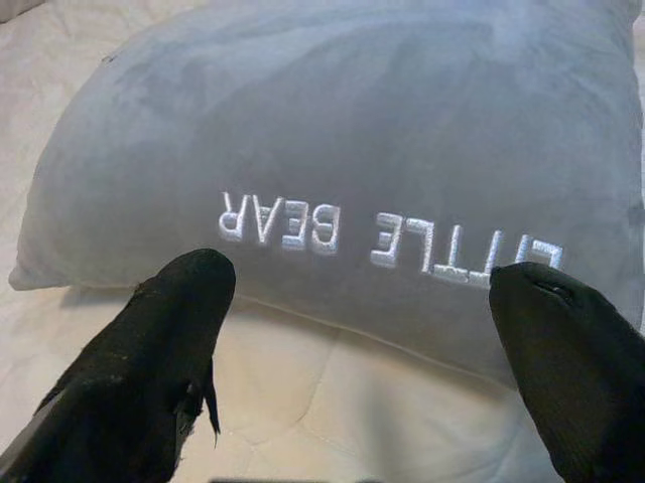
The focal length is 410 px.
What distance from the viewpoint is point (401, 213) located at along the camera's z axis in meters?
0.18

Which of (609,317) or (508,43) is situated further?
(508,43)

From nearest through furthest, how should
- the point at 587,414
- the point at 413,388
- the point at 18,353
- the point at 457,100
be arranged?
the point at 587,414
the point at 457,100
the point at 413,388
the point at 18,353

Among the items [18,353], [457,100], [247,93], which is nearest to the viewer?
[457,100]

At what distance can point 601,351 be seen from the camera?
0.06 metres

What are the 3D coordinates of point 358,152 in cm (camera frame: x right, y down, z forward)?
(1.5, -4.1, 18.7)

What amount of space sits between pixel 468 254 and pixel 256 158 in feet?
0.35

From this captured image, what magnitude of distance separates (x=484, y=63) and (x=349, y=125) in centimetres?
6.7

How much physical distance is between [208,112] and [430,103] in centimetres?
11.3

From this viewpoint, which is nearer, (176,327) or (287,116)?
(176,327)

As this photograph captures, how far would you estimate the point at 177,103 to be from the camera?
0.740 feet

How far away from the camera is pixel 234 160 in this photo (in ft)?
0.67

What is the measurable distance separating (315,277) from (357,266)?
0.02 meters

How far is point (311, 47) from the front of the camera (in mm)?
208

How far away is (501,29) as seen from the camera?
19.4cm

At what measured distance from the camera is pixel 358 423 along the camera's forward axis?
0.27m

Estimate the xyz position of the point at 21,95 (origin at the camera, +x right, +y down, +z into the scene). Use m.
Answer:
(-0.488, -0.241, 0.664)

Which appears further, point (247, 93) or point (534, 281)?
point (247, 93)

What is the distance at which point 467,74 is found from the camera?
0.18 meters

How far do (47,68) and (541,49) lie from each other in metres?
0.78

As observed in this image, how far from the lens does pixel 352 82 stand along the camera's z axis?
0.19 m

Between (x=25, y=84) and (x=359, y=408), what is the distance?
762mm

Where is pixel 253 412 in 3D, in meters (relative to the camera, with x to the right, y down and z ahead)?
(-0.049, 0.117, 0.287)
